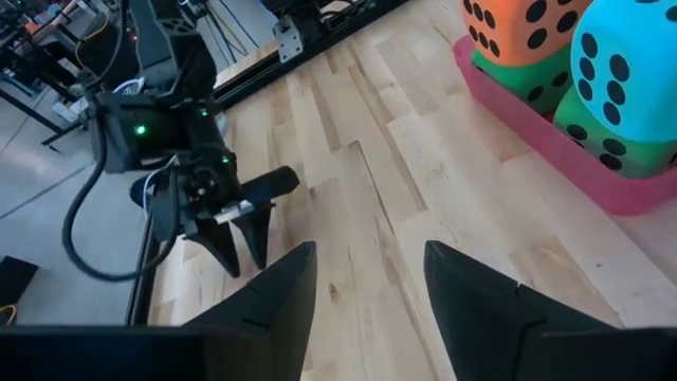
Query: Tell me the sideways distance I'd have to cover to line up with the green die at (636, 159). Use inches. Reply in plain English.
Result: For the fingers to line up with the green die at (636, 159), the hand should shift 8.2 inches to the right.
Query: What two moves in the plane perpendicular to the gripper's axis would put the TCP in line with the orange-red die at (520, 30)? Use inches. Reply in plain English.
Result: Aligning the claw with the orange-red die at (520, 30) in the gripper's frame takes 5.3 inches to the right and 3.4 inches up.
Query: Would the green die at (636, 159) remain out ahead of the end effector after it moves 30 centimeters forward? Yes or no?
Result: no
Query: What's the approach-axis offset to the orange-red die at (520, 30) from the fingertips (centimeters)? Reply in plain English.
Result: The gripper's remaining advance to be level with the orange-red die at (520, 30) is 21.0 centimeters.
